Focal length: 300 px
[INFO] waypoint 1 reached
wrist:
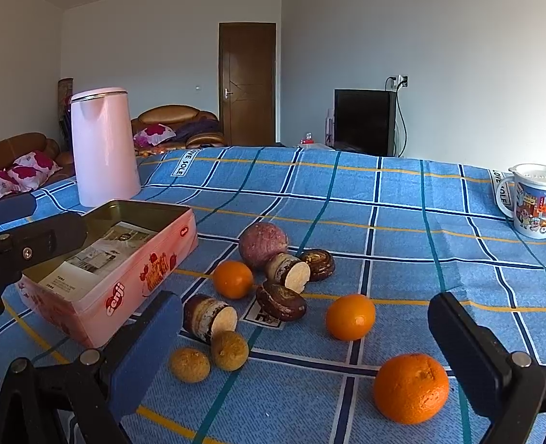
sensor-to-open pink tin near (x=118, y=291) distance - 22.5 cm
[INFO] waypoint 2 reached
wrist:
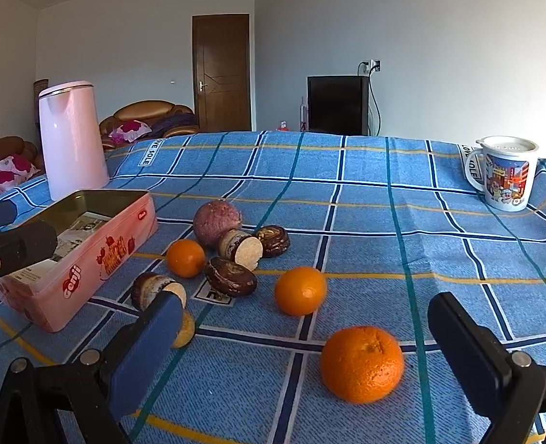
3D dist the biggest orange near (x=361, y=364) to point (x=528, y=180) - 38.2 cm
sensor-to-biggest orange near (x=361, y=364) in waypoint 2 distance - 13.1 cm
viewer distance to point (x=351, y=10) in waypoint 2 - 165.2 cm
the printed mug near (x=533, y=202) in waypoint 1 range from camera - 30.0 cm
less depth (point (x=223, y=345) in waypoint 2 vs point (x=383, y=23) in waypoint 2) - point (x=223, y=345) in waypoint 2
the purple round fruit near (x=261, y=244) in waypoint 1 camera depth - 28.7 cm
